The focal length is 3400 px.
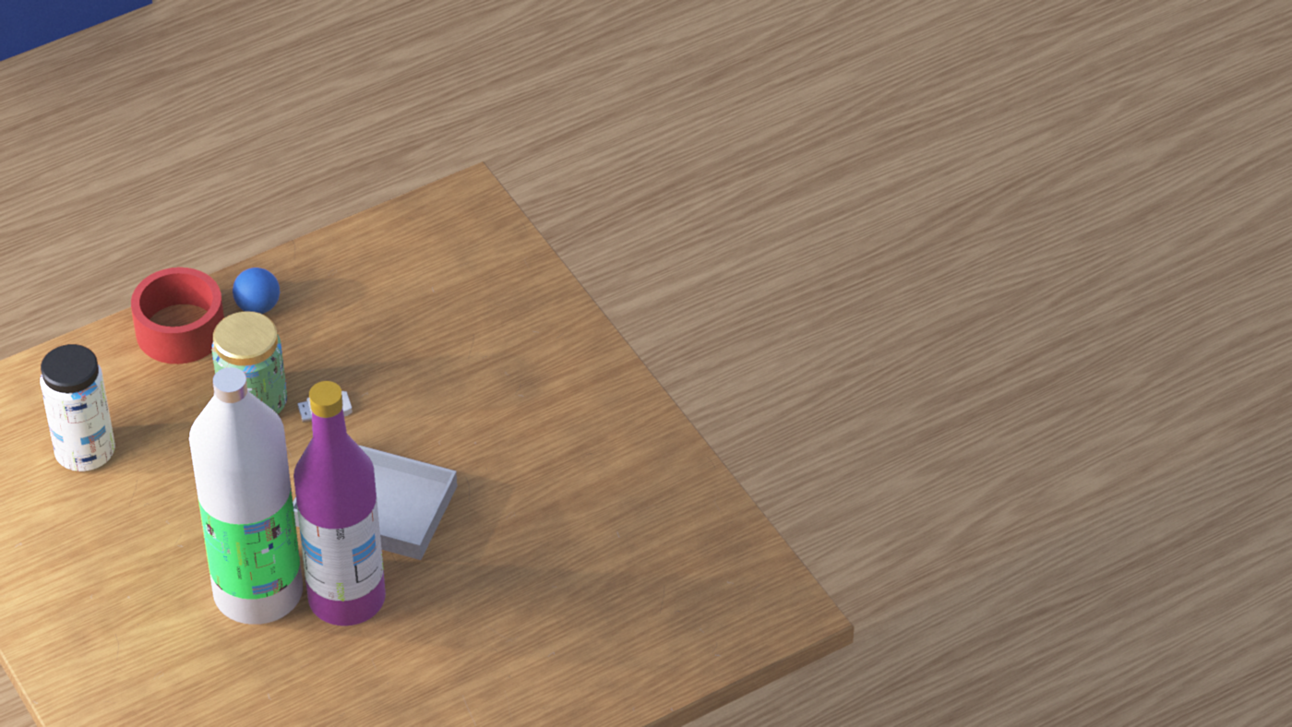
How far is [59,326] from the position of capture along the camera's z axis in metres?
4.54

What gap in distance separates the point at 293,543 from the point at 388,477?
0.19m

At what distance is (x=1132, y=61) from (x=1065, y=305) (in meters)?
0.50

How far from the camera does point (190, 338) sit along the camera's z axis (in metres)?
3.52

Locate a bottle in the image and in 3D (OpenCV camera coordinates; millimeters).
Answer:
(246, 504), at (-373, 131, 3178)

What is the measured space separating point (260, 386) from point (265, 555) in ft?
0.84

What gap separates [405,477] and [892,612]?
0.98m

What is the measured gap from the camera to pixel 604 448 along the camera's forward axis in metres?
3.46

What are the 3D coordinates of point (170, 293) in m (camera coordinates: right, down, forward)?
(-0.501, -0.073, 3.581)

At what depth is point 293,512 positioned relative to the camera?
10.692 ft

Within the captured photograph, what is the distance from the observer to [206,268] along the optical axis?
461.4 cm

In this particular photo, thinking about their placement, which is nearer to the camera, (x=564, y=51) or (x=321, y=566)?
(x=321, y=566)

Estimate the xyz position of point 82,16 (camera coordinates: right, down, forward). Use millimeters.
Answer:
(-812, -501, 4904)

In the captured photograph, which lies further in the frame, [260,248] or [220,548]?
[260,248]

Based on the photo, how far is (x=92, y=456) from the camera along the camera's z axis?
11.232 feet

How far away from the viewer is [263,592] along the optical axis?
328.0 cm

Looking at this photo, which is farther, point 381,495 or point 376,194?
point 376,194

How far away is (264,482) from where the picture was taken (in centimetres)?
316.6
